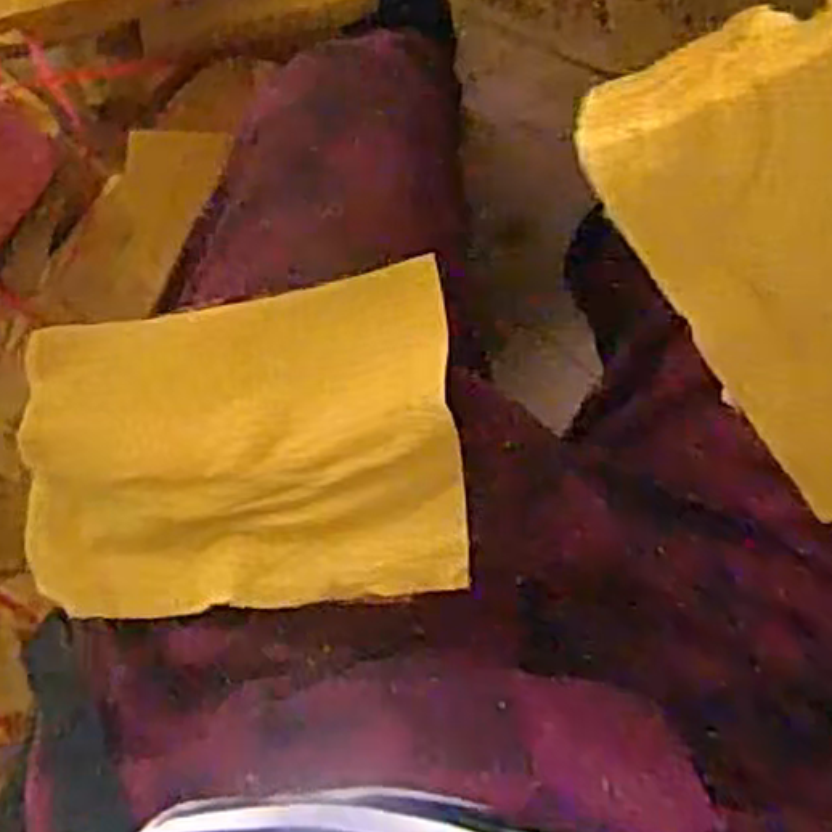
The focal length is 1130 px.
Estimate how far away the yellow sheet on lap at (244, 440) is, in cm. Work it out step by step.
Endpoints: (17, 438), (459, 438)
Physical size: about 19.3 cm
Apparent size = 459 - 17 = 442 px
Distance from the camera = focal length * physical size / apparent size = 1130 * 19.3 / 442 = 49.3 cm
